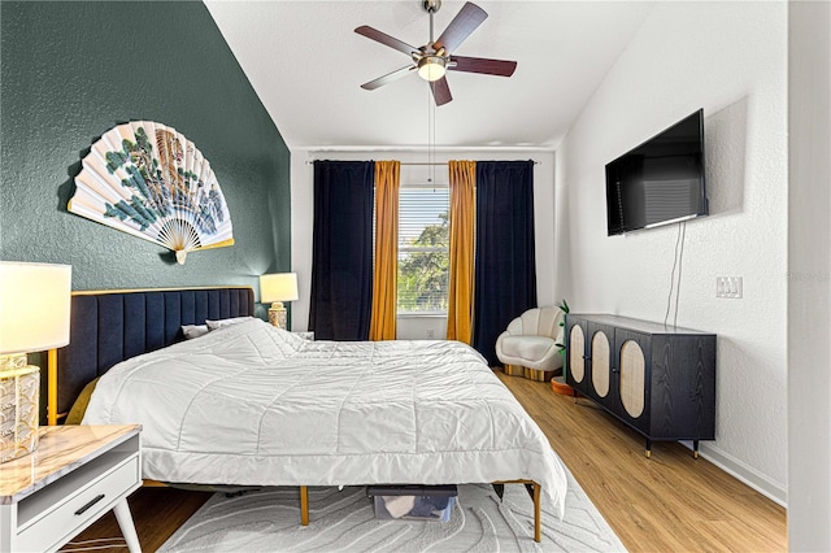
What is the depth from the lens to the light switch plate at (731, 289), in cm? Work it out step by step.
Edge pixels: (715, 287), (743, 287)
True size across the view ≈ 15.2 cm
Size in the image = 743 − 715 = 28 px
Focal length ≈ 440 px
Depth = focal length × true size ÷ size in the image = 440 × 15.2 ÷ 28 = 238.9 cm
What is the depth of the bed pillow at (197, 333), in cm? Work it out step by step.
Edge pixels: (182, 333), (209, 330)
True size across the view ≈ 16.3 cm
Size in the image = √((209 − 182)² + (333 − 330)²) = 27 px
Depth = focal length × true size ÷ size in the image = 440 × 16.3 ÷ 27 = 265.6 cm
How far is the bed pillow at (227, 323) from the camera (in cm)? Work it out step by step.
Edge pixels: (205, 324), (257, 318)
True size across the view ≈ 33.4 cm
Size in the image = √((257 − 205)² + (324 − 318)²) = 52 px
Depth = focal length × true size ÷ size in the image = 440 × 33.4 ÷ 52 = 282.6 cm
